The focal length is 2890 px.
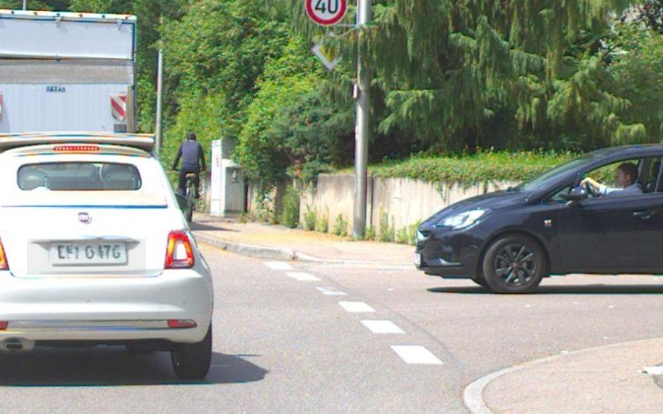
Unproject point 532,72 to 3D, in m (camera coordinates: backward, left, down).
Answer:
(-39.68, -2.76, -1.83)

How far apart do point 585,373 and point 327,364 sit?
6.06 feet

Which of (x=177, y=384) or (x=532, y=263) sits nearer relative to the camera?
(x=177, y=384)

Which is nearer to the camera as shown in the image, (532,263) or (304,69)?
(532,263)

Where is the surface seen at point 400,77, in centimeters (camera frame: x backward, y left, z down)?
(-4226, -100, -189)

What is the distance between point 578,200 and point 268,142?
75.2 ft

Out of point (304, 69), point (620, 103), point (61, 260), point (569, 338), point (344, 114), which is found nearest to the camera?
point (61, 260)

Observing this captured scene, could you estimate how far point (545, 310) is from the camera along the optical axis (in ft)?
83.5

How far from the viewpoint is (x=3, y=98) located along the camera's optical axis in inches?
1822

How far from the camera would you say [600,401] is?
16.0 meters

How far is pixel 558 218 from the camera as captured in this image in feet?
93.1

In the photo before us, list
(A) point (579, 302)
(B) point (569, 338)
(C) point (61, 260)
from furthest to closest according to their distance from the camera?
(A) point (579, 302) > (B) point (569, 338) > (C) point (61, 260)

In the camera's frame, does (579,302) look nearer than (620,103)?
Yes

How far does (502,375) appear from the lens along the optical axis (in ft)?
61.2

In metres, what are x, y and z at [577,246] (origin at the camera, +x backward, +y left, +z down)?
(-28.43, -2.42, 0.39)

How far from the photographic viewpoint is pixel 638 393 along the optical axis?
16.5 meters

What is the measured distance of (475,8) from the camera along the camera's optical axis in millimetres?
41941

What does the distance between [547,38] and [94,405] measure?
86.6 ft

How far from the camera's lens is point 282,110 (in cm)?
5019

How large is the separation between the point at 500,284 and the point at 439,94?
9.78m

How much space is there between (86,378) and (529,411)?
3435 millimetres

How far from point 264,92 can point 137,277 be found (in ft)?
121

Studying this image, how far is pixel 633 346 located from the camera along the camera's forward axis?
20917 mm
